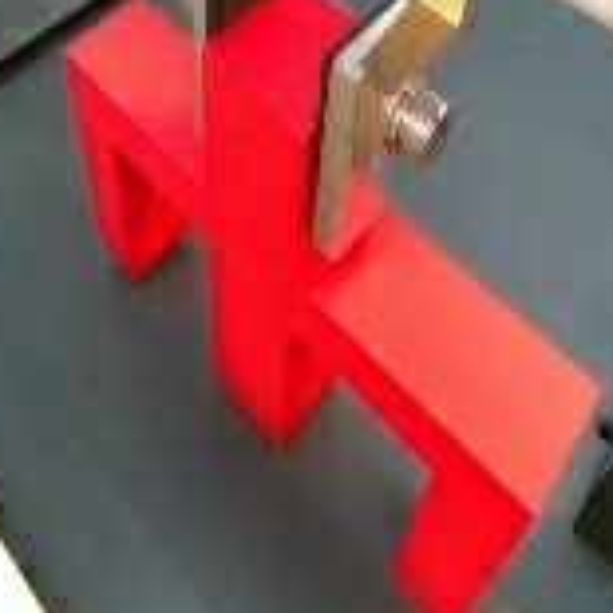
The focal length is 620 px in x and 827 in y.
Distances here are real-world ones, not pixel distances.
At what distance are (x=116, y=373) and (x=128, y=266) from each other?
32 mm

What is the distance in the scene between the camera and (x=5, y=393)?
0.670 ft

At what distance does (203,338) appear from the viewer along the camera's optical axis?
220 millimetres

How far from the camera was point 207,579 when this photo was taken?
0.592 ft

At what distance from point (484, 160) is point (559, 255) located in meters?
0.045

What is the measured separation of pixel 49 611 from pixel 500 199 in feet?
0.661

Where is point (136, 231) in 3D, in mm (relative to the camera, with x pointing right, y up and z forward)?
(-62, 21, 222)

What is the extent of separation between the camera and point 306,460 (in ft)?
0.657

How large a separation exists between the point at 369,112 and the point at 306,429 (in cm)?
10.5

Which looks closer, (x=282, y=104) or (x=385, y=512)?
(x=282, y=104)

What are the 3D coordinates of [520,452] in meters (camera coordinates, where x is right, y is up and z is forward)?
(0.046, -0.024, 0.140)

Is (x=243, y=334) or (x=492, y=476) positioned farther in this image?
(x=243, y=334)

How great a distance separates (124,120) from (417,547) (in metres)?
0.125

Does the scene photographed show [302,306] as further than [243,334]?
No

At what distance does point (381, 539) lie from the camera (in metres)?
0.190

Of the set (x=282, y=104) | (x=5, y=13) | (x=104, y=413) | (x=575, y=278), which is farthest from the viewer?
(x=5, y=13)

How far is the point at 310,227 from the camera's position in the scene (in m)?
0.151

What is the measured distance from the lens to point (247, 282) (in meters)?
0.174

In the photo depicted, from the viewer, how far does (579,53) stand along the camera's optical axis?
31.0cm

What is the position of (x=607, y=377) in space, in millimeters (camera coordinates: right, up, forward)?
(102, -18, 222)

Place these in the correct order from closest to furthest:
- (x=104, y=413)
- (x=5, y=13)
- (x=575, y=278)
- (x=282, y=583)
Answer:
(x=282, y=583) → (x=104, y=413) → (x=575, y=278) → (x=5, y=13)

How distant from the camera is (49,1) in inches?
11.37

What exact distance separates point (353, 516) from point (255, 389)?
42mm
